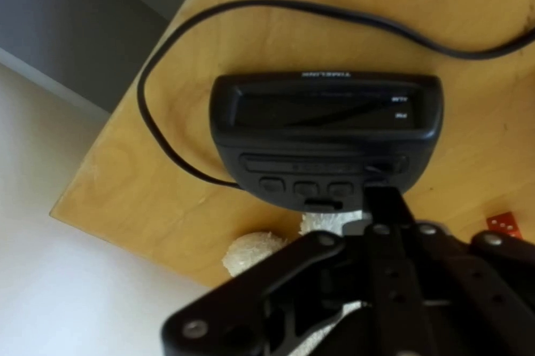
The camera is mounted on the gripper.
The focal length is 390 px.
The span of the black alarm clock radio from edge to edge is 6.5 cm.
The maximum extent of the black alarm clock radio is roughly 9.2 cm.
